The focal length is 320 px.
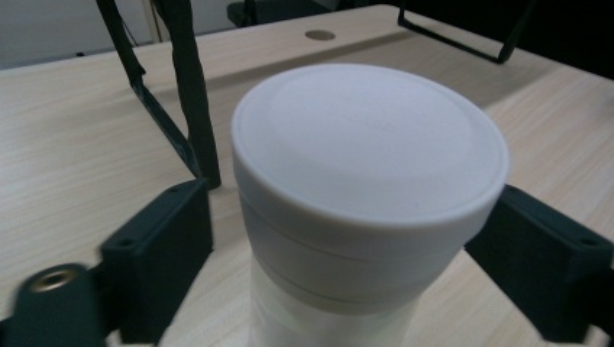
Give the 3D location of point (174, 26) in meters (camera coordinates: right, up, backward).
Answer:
(-0.070, 0.077, -0.164)

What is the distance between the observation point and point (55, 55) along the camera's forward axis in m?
1.210

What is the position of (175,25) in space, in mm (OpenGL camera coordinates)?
(-69, 78, -164)

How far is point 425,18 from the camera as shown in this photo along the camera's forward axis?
633mm

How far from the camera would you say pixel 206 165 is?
0.215 m

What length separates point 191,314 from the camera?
0.523 ft

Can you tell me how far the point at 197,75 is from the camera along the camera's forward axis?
18.4 cm

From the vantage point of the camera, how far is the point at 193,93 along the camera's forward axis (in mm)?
188

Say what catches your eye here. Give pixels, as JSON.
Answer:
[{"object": "white lidded canister", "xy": [369, 195]}]

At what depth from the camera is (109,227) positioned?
7.70 inches

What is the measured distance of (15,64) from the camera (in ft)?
3.764

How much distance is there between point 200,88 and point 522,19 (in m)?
0.470
